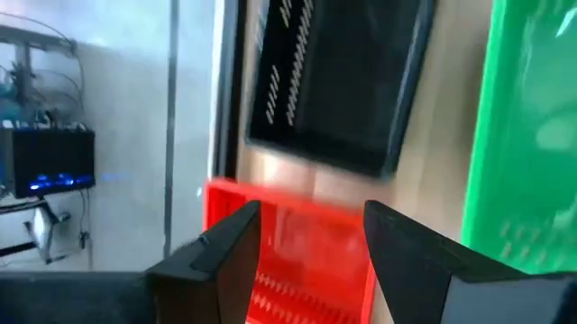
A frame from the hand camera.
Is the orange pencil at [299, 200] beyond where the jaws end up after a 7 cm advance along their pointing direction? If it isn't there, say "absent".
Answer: absent
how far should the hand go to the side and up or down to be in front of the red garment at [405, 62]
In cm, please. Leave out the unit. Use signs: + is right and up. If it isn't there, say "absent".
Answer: absent
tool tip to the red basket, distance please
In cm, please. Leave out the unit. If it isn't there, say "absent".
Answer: 20.4
